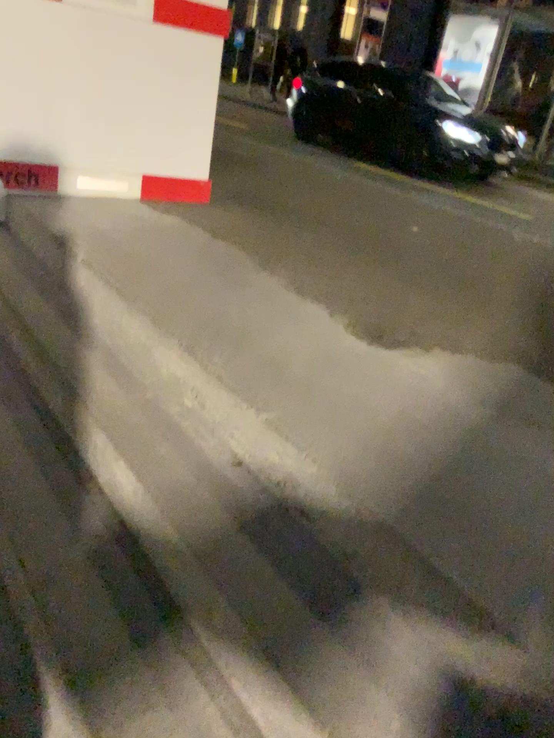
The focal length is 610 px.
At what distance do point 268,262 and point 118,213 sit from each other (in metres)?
0.81

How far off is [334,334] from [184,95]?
2262 mm

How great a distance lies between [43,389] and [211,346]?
60 centimetres

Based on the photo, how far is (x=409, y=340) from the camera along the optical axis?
2.17m

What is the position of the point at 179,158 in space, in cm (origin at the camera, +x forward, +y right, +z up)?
(375, -60, 125)

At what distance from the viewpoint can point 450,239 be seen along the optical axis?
420 cm

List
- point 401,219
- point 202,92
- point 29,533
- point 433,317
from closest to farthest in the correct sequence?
point 29,533 < point 433,317 < point 202,92 < point 401,219

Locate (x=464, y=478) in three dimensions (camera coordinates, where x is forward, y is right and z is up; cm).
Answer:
(142, 44, -27)

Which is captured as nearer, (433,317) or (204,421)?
(204,421)

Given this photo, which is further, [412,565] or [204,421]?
[204,421]

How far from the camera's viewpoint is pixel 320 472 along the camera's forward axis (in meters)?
1.43

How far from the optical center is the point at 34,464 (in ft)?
5.67

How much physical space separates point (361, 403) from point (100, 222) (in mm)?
1715

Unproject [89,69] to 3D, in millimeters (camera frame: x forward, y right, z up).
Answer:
(3264, -999, 1564)

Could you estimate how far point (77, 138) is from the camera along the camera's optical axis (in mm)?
3365

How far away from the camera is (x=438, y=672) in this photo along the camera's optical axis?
3.61ft

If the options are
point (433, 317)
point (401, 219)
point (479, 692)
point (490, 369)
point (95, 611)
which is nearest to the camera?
point (479, 692)

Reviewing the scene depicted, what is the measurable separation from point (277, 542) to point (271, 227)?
2317 millimetres

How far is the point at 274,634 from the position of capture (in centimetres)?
118

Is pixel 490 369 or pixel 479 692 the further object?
pixel 490 369

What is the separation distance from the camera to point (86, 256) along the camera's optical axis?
2.56m

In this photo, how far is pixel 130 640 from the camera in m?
1.29

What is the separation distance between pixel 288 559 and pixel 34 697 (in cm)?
61
